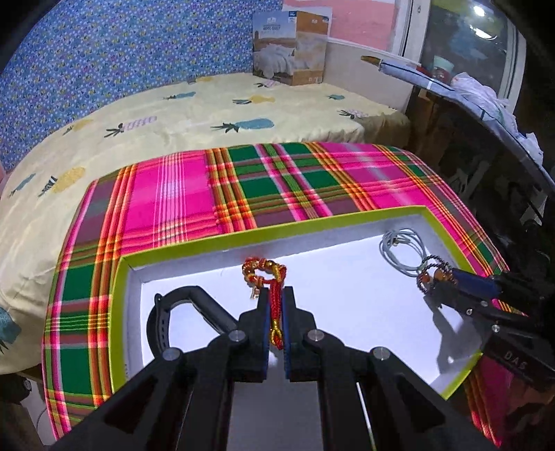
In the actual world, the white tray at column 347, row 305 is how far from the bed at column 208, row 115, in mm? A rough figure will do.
approx. 674 millimetres
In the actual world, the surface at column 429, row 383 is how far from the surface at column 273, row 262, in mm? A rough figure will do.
approx. 157 millimetres
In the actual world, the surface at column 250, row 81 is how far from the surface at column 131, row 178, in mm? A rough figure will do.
approx. 1145 millimetres
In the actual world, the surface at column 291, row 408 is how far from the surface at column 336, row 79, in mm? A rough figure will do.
approx. 1546 millimetres
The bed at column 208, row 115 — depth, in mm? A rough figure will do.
approx. 578 millimetres
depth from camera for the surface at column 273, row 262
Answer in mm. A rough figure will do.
approx. 150 millimetres
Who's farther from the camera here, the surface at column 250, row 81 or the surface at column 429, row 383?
the surface at column 250, row 81
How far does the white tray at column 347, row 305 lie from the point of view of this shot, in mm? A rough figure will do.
approx. 143 millimetres
